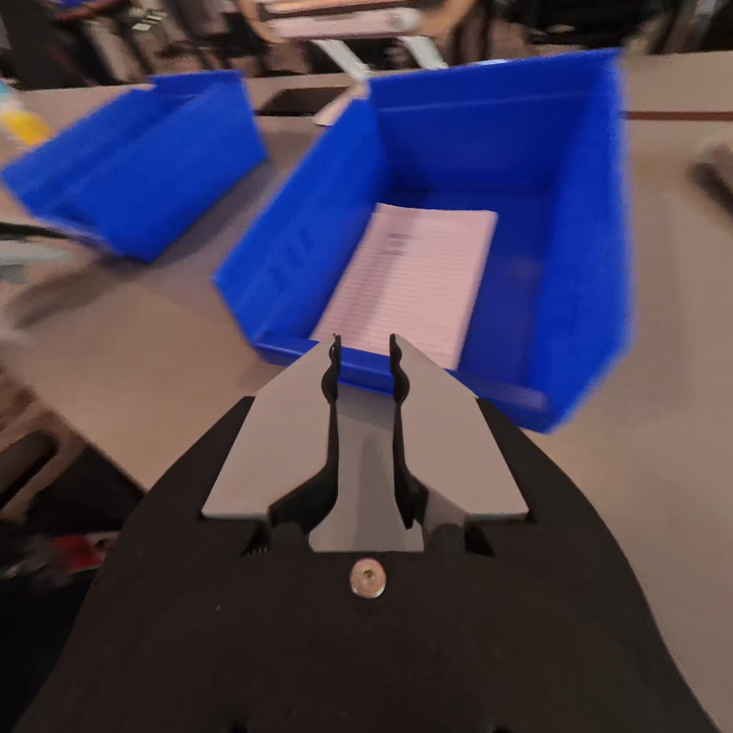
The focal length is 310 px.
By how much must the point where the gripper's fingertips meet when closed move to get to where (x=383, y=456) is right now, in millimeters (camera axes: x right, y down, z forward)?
(12, 78, 64)

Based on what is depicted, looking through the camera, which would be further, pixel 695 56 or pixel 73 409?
pixel 695 56

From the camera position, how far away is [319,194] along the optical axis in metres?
0.262

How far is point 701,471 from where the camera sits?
0.175 meters

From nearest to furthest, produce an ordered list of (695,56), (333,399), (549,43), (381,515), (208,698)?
(208,698) < (333,399) < (381,515) < (695,56) < (549,43)

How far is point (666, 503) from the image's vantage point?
0.171m

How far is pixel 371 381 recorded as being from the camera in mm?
204

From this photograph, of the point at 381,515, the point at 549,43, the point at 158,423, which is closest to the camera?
the point at 381,515

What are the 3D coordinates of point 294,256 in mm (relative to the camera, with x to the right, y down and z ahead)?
(-58, -88, 247)

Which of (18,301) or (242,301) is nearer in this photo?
(242,301)

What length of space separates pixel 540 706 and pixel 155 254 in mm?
515

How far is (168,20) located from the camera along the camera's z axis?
0.960 meters

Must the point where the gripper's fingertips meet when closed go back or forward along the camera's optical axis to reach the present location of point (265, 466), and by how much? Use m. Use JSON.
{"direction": "back", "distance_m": 0.080}

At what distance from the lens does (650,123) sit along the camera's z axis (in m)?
0.349

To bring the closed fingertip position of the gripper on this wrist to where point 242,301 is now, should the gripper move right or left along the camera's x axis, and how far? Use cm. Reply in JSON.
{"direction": "left", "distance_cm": 8.5}

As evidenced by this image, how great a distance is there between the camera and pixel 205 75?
0.430m

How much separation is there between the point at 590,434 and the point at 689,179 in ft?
0.963

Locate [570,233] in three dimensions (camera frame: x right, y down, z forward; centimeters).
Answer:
(14.3, -9.3, 21.6)

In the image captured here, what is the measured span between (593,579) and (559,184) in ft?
1.147

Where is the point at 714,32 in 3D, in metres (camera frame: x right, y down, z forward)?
(1.492, -1.433, 1.319)

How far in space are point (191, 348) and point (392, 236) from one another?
0.241m

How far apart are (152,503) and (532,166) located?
0.397 meters

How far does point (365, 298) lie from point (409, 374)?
20.6cm

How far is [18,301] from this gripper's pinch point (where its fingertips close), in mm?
560

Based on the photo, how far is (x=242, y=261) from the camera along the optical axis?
0.677 ft

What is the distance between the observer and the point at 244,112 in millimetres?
443

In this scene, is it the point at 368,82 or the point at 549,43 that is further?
the point at 549,43
